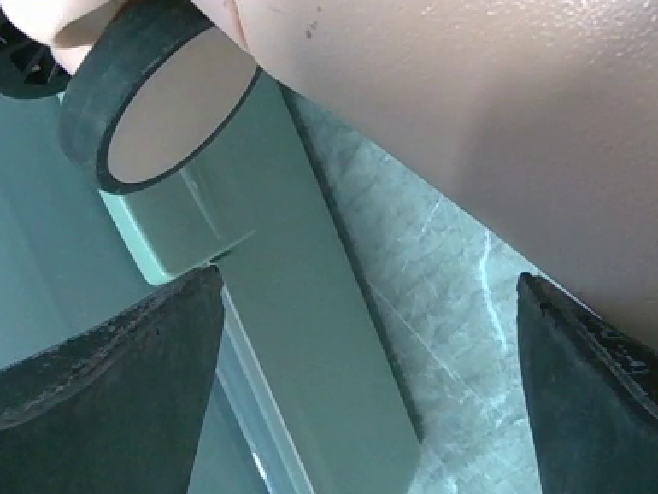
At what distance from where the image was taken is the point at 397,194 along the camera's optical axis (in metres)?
0.35

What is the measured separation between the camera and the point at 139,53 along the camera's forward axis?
173mm

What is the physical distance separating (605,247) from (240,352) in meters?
0.19

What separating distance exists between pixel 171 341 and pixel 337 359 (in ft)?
0.70

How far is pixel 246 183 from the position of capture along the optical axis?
296 mm

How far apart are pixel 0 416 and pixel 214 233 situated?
18.7cm

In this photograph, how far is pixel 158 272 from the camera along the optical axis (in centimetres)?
24.8

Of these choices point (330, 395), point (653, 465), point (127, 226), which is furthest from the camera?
point (330, 395)

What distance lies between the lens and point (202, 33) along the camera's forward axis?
17.4 cm

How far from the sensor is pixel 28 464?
0.08 meters

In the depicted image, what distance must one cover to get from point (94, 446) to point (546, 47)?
0.246 ft

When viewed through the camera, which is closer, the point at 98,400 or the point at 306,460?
the point at 98,400

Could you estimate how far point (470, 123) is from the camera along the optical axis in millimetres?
109

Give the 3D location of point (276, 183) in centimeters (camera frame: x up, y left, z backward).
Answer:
(2.7, 2.2, -31.9)

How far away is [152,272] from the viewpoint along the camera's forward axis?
249mm

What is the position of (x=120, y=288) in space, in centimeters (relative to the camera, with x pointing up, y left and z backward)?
(-1.4, 7.2, -26.6)

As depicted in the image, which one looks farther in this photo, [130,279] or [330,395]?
[330,395]
